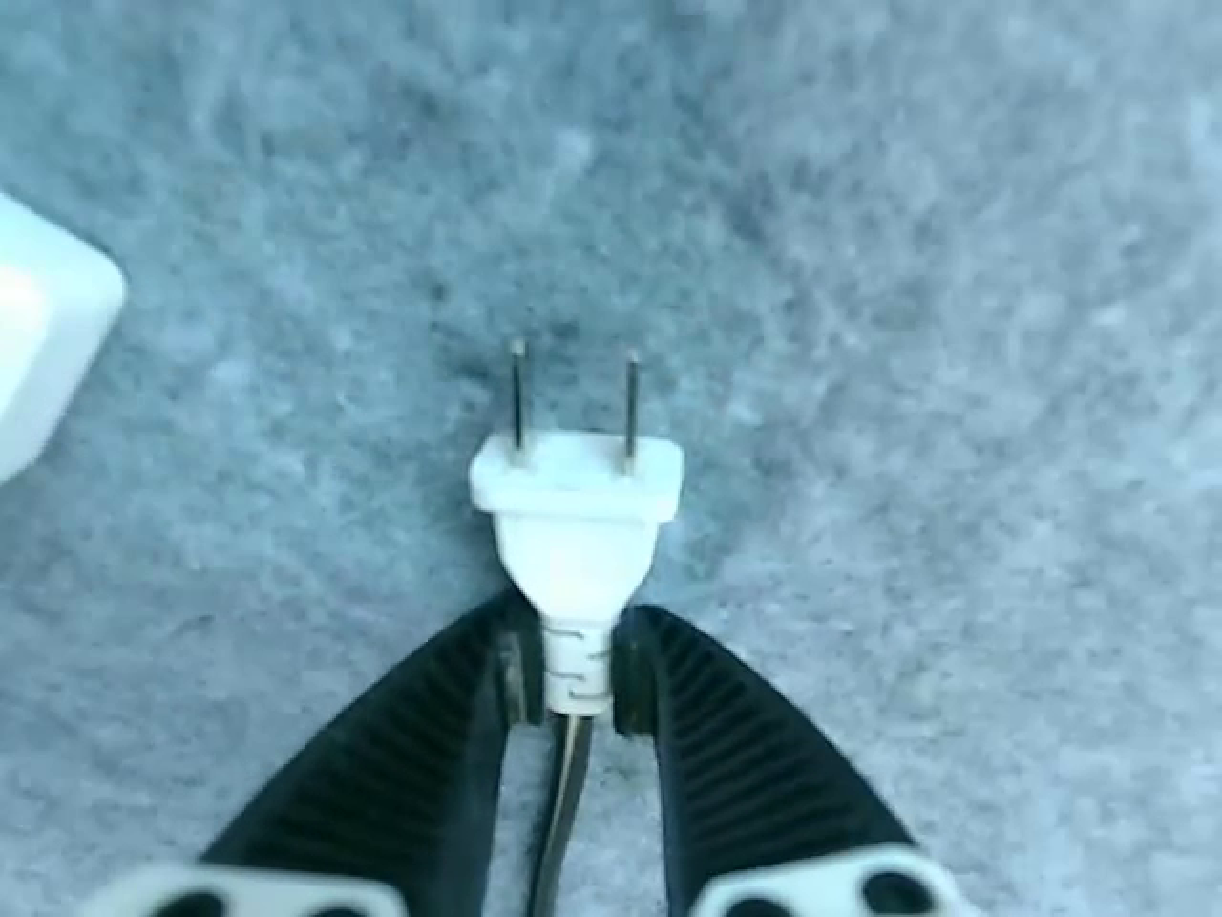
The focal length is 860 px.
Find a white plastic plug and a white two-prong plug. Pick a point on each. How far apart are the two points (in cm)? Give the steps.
White plastic plug: at (62, 287), depth ~ 10.2 cm
White two-prong plug: at (579, 501), depth ~ 10.4 cm
Gap in the image plane ~ 6.6 cm
Depth gap = 10.4 - 10.2 = 0.2 cm
Distance = sqrt(gap in the image plane**2 + depth gap**2) = sqrt(6.6**2 + 0.2**2) = 6.6 cm
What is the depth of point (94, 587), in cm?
12.9
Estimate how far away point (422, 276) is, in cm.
11.1
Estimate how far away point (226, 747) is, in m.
0.141
